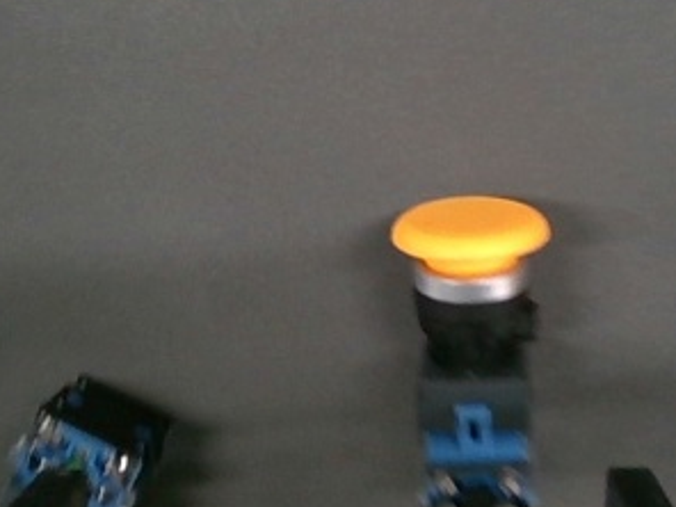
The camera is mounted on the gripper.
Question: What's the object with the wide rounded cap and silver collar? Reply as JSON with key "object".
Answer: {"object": "push button"}

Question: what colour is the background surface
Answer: Dark grey

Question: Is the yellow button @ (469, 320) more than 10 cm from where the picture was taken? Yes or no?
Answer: Yes

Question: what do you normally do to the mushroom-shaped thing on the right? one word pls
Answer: Press

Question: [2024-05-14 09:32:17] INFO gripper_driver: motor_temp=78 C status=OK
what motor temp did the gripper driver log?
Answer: 78 C

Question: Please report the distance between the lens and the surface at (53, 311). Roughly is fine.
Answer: Around 27 cm

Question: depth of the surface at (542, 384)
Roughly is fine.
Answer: Around 26 cm

